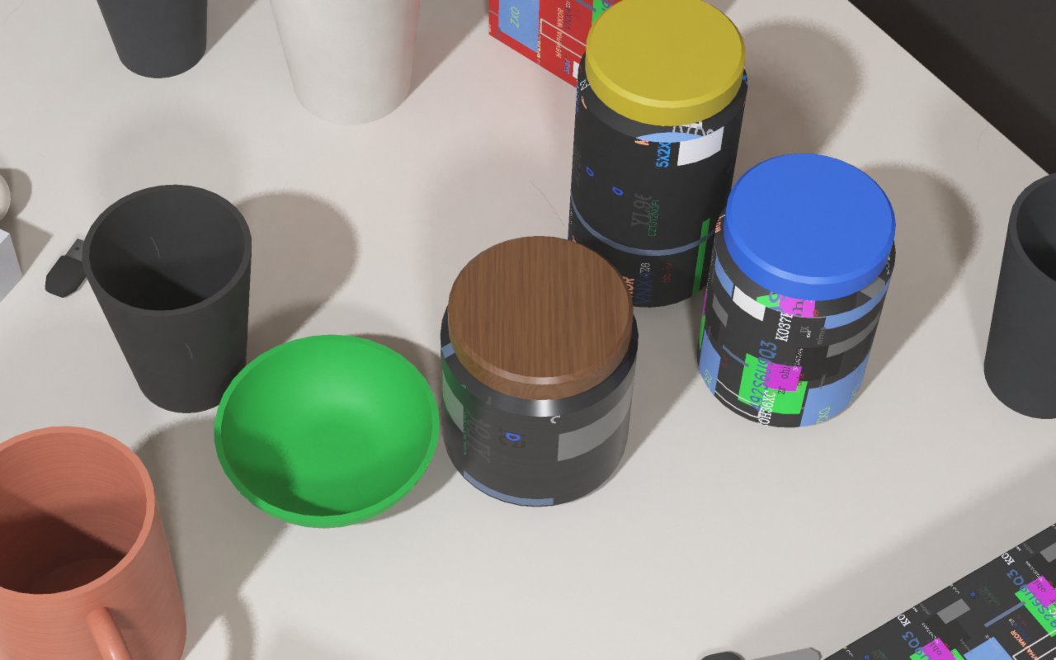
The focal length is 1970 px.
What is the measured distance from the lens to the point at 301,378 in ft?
2.874

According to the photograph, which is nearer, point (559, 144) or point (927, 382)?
point (927, 382)

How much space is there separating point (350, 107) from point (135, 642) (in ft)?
1.047

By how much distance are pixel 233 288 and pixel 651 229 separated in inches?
7.31

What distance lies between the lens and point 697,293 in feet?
3.047

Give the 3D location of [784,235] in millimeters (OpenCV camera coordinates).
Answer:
(105, -39, 810)

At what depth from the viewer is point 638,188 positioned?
2.785 ft

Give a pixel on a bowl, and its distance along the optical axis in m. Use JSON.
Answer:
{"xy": [327, 431], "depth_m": 0.874}

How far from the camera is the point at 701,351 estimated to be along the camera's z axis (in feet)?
2.905

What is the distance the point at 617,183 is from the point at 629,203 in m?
0.012

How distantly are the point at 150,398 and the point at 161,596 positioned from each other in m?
0.141

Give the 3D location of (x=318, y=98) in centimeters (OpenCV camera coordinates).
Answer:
(-10.4, -11.4, 97.3)

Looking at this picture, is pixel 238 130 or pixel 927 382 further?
pixel 238 130

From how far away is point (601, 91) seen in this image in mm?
823

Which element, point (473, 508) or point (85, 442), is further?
point (473, 508)

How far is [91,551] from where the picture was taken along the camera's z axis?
828 millimetres

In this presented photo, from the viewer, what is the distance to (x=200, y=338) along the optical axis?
82.9 cm

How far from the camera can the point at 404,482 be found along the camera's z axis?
84.6 centimetres
